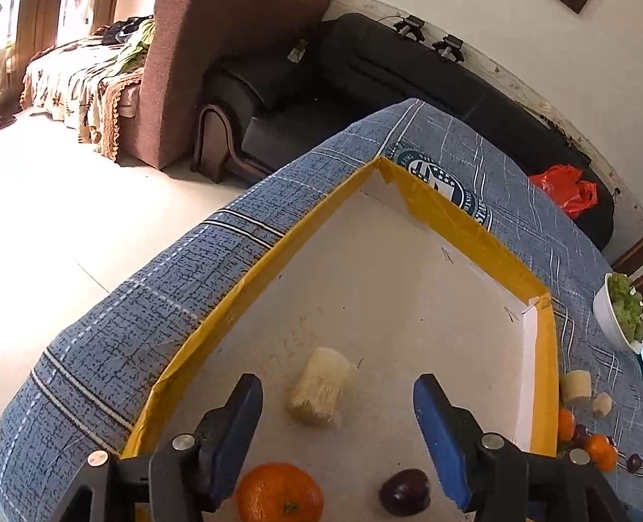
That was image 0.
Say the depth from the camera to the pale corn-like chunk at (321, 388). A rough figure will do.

5 inches.

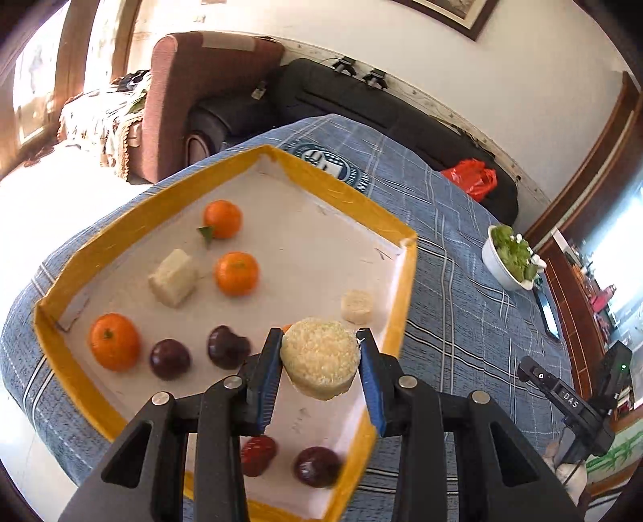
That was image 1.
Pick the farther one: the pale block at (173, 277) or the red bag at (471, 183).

The red bag.

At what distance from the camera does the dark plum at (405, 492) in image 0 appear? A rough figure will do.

5 inches.

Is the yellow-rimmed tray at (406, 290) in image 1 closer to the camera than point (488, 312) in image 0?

Yes.

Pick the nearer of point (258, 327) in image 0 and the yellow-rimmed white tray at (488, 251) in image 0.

Point (258, 327) in image 0.

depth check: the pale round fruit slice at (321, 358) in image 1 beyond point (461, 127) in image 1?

No.

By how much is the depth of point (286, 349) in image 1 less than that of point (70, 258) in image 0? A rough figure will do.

31 inches.

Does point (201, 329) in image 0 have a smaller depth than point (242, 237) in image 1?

Yes.

